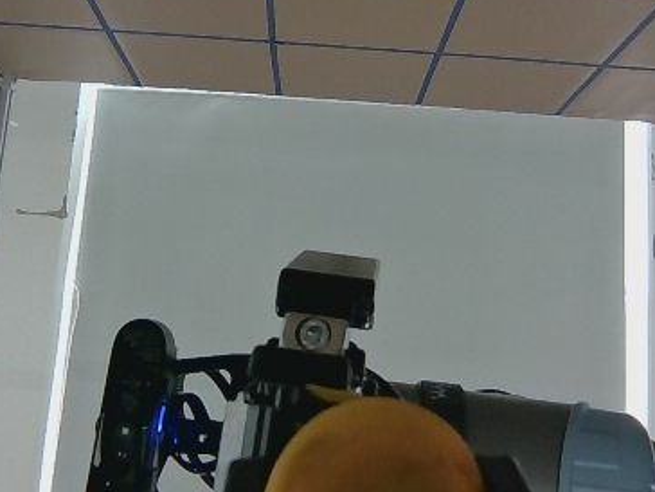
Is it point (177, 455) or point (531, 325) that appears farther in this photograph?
point (531, 325)

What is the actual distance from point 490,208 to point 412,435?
7.902ft

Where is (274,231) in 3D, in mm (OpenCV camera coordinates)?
(-159, -43, 2506)

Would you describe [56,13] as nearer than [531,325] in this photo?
Yes

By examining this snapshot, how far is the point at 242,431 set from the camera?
272mm

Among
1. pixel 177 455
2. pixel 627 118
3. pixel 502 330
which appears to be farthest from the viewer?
pixel 502 330

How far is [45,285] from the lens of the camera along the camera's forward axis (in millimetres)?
2495

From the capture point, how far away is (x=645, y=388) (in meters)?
2.44

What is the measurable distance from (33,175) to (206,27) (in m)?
1.55

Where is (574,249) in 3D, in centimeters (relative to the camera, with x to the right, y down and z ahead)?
(72.9, 1.0, 249.0)

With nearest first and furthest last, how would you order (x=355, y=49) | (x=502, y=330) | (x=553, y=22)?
(x=553, y=22)
(x=355, y=49)
(x=502, y=330)

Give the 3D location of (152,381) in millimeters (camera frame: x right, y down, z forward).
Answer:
(-69, 53, 330)

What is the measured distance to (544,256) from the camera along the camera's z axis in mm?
2488

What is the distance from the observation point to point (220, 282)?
98.15 inches

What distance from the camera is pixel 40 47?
4.132 ft

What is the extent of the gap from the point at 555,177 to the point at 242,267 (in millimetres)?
973

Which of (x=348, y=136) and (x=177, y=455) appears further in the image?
(x=348, y=136)

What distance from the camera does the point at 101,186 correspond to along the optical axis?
2528mm

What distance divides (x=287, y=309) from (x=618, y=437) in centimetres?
25.1

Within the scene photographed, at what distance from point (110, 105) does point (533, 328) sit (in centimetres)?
143.9

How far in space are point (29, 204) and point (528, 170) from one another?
4.937 ft

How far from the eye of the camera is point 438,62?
1.24 metres

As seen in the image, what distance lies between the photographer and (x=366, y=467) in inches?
5.62
